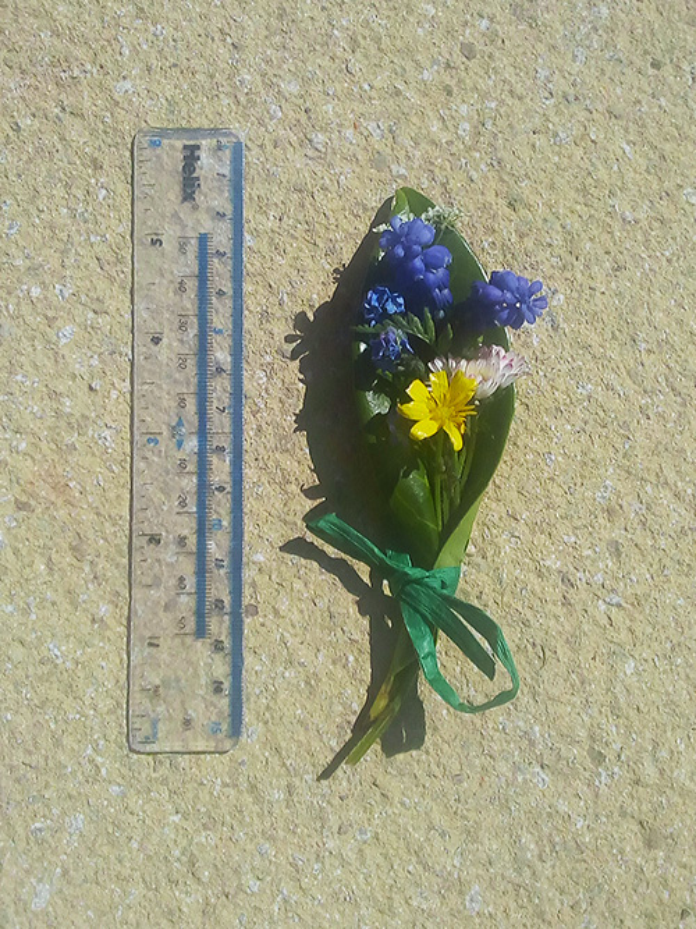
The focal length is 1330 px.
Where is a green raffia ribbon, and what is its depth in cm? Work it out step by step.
Pixel: (430, 612)
Opposite edges: (330, 514), (514, 695)
Size in the image = √((514 - 330)² + (695 - 514)²) = 258 px
True size ≈ 6.4 cm
Distance = focal length · true size / size in the image = 1330 · 6.4 / 258 = 33.0 cm
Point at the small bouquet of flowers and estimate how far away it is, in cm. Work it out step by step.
Pixel: (430, 435)
Opposite edges: (355, 761), (435, 205)
Size in the image = √((435 - 355)² + (761 - 205)²) = 562 px
True size ≈ 14.1 cm
Distance = focal length · true size / size in the image = 1330 · 14.1 / 562 = 33.4 cm
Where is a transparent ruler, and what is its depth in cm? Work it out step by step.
Pixel: (187, 443)
Opposite edges: (187, 748), (191, 130)
Size in the image = √((191 - 187)² + (748 - 130)²) = 618 px
True size ≈ 15.8 cm
Distance = focal length · true size / size in the image = 1330 · 15.8 / 618 = 34.0 cm
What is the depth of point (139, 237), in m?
0.344
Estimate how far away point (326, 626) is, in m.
0.339
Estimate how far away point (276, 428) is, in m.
0.342
